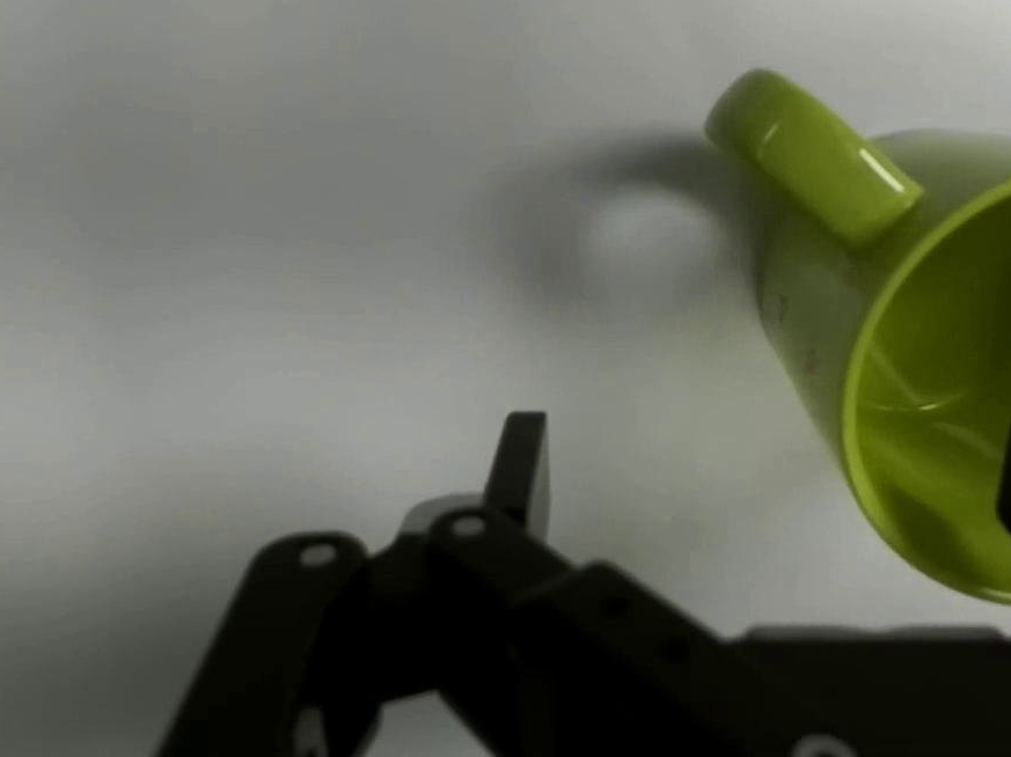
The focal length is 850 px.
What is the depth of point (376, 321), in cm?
23.9
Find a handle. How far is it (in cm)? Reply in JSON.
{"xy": [813, 156], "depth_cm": 16.6}
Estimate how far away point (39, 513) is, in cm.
25.8
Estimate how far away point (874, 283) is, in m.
0.16
